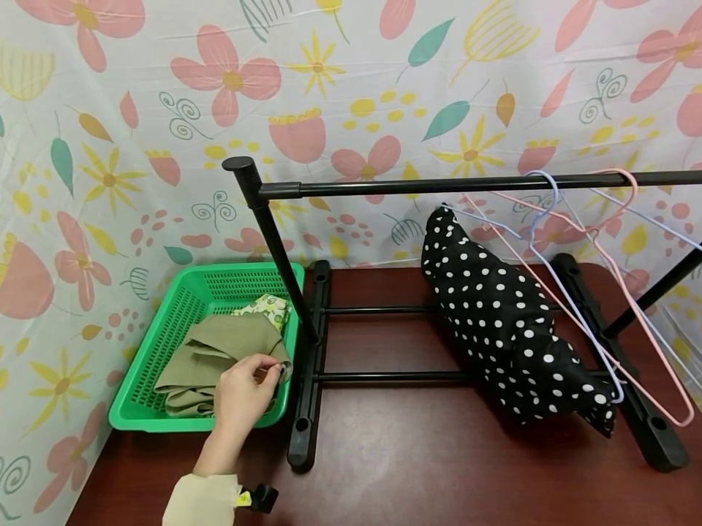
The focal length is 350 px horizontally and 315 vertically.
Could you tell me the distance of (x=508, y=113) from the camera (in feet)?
1.655

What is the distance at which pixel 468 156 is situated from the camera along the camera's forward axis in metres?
0.575

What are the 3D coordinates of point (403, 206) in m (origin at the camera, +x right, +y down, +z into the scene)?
(0.103, -0.124, 0.678)

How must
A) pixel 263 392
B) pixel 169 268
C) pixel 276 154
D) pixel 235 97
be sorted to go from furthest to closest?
1. pixel 169 268
2. pixel 276 154
3. pixel 235 97
4. pixel 263 392

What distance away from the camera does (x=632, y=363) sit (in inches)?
22.98

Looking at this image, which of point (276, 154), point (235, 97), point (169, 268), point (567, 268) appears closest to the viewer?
point (235, 97)

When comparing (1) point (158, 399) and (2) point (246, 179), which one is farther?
(1) point (158, 399)

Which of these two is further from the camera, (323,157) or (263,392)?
(323,157)

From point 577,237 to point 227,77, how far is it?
2.493 ft

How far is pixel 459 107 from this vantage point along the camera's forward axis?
507mm

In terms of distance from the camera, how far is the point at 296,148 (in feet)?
1.857

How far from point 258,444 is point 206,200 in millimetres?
506

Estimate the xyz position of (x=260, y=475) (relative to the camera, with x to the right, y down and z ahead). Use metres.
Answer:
(-0.141, 0.369, 0.548)

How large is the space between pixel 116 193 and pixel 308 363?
1.575 ft

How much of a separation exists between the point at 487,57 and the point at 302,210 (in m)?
0.402

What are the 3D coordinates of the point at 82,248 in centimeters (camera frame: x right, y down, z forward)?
(-39.8, -2.4, 53.4)

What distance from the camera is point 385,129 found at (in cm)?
54.3

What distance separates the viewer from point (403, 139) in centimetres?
56.0

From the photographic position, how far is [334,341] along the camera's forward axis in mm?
722

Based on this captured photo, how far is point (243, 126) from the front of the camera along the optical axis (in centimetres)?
55.4

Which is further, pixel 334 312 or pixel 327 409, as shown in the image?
pixel 334 312

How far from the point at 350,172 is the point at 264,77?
0.202 m

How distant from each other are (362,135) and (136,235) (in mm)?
490
